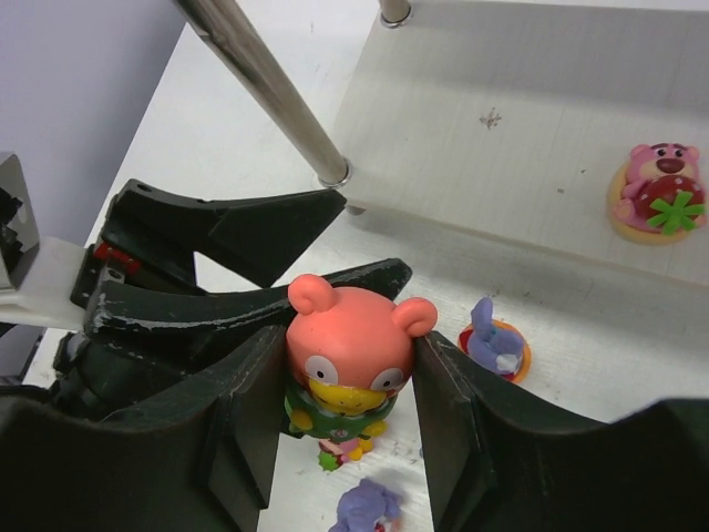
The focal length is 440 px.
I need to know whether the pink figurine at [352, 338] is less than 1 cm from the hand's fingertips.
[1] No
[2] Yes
1

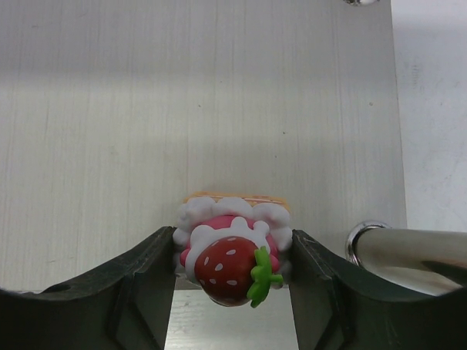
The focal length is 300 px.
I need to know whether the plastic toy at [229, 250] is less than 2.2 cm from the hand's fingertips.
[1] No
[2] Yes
1

